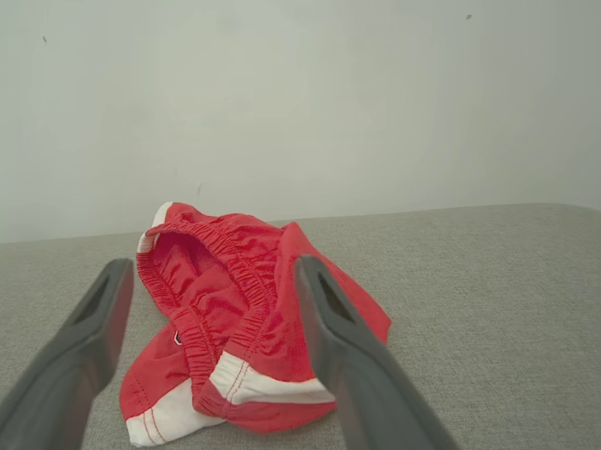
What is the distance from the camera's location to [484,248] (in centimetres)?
39.5

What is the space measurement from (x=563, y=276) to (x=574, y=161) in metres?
0.360

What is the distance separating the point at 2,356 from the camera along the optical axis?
260 mm

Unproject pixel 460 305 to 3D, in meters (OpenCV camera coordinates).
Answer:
(0.115, 0.059, 0.312)

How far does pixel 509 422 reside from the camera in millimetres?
222

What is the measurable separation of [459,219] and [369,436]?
1.409 feet

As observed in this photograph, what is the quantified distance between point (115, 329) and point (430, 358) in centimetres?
22.4

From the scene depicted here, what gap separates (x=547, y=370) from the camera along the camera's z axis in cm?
25.4

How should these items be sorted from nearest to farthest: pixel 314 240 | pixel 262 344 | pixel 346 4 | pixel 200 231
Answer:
pixel 262 344
pixel 200 231
pixel 314 240
pixel 346 4

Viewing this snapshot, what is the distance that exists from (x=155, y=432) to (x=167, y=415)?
0.011 meters

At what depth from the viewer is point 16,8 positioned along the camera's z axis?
0.521 metres

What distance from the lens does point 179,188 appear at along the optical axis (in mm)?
623

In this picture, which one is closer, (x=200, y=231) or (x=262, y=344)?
(x=262, y=344)

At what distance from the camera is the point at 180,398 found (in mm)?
215

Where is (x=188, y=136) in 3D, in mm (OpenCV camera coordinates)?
(-165, -133, 596)

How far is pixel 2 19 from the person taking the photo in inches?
20.61

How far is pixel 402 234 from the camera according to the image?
42.9cm

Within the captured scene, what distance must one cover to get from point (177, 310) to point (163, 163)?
397mm

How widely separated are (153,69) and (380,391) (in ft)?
1.940

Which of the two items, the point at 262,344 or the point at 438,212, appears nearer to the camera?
the point at 262,344

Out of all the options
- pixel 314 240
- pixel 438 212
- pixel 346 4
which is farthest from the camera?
pixel 346 4

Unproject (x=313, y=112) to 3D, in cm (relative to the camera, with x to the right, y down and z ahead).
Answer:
(1.7, -15.8, 59.6)

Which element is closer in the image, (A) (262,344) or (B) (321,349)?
(B) (321,349)
